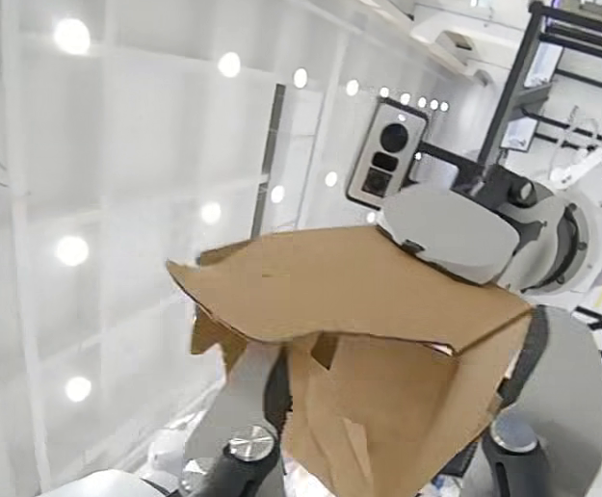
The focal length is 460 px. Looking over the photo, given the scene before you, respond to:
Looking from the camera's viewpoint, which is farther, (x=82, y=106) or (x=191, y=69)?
(x=191, y=69)

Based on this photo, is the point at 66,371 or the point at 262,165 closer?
the point at 66,371

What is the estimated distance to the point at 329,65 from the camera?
5.173 meters

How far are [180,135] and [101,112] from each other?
0.679 m

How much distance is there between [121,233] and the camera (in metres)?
3.771

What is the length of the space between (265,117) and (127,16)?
1.522 metres

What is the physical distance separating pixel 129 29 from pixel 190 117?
0.755 m

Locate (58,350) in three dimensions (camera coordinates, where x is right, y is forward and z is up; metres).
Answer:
(-1.868, 3.576, -0.795)

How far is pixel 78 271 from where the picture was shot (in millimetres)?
3568

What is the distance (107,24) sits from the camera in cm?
333.1

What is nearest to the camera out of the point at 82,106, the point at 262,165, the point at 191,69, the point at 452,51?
the point at 82,106

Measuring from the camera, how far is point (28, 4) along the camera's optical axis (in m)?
2.965

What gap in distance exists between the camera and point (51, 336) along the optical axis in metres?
3.515

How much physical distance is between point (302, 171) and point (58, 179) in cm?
258.4

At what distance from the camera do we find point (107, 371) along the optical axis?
397.8 cm

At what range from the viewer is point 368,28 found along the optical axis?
5.645 metres

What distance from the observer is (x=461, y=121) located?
6080mm

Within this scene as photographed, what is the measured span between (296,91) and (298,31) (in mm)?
547

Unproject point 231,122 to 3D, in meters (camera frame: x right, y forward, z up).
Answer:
(-0.686, 4.441, 1.063)

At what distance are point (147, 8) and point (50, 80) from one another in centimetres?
87.6

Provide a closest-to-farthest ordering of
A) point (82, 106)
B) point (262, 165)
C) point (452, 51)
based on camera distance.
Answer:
point (82, 106) < point (262, 165) < point (452, 51)

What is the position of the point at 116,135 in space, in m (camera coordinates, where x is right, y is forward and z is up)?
(-1.349, 3.579, 0.755)
